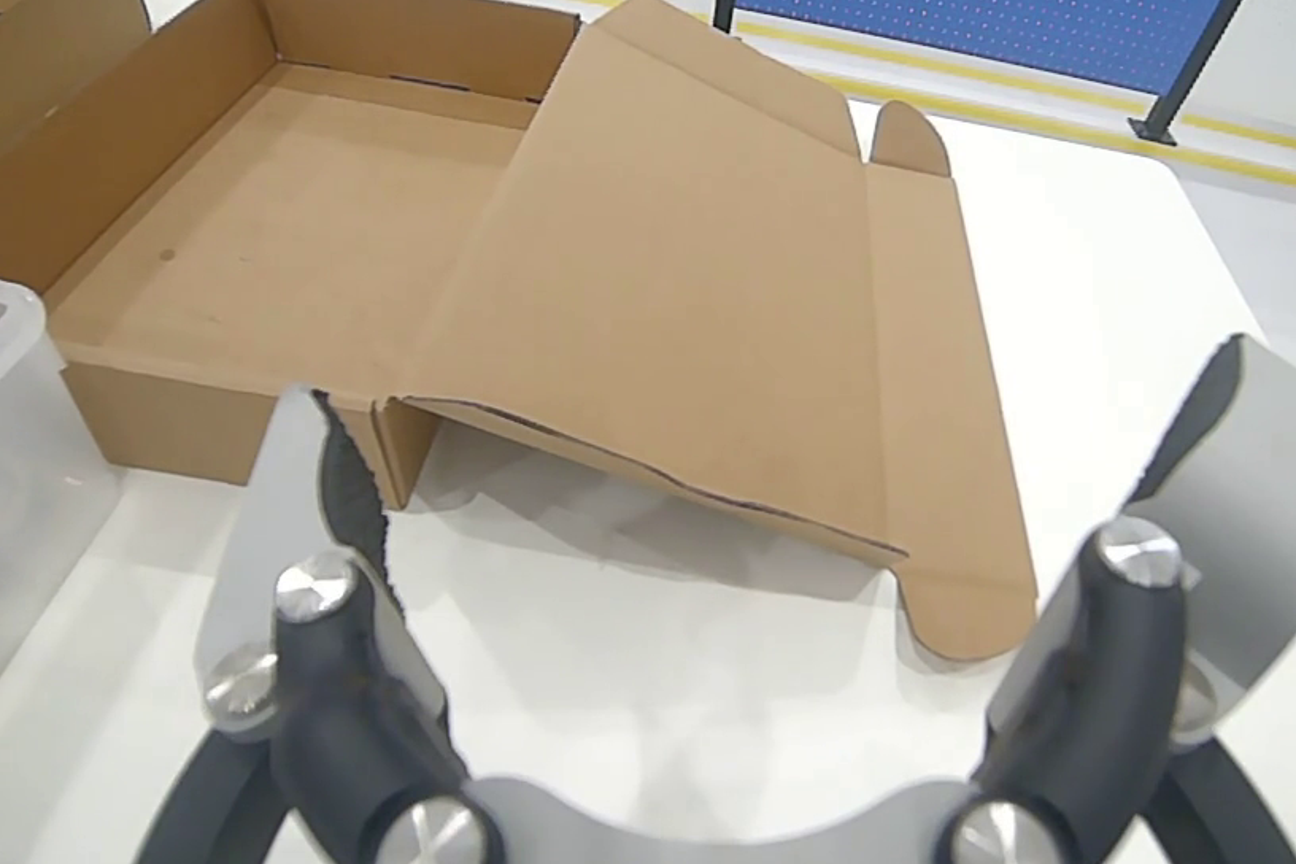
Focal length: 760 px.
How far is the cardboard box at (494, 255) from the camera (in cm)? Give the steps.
True span ≈ 48.2 cm
Opposite edges: (18, 143), (992, 372)
Apparent span = √((992 - 18)² + (372 - 143)²) = 1001 px
Distance from the camera = focal length × true span / apparent span = 760 × 48.2 / 1001 = 36.6 cm
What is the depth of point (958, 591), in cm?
30.7
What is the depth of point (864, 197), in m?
0.485
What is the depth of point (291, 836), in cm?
22.1
